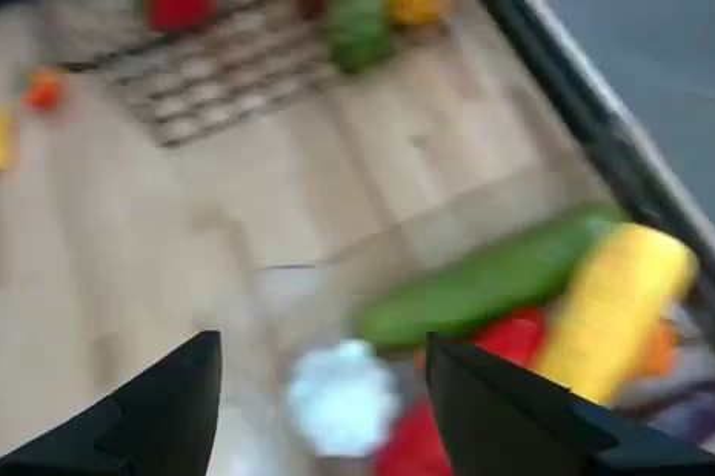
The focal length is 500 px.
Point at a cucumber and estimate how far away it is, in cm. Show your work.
Position in the image: (511, 275)
Edges: (478, 248), (506, 312)
Apparent span = √((506 - 478)² + (312 - 248)²) = 70 px
Physical span ≈ 3.8 cm
Depth = focal length · physical span / apparent span = 500 · 3.8 / 70 = 27.1 cm
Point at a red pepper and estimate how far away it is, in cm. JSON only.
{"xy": [411, 467], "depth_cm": 24.3}
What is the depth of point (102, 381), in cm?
32.7
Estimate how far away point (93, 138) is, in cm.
39.7
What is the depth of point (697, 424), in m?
0.239
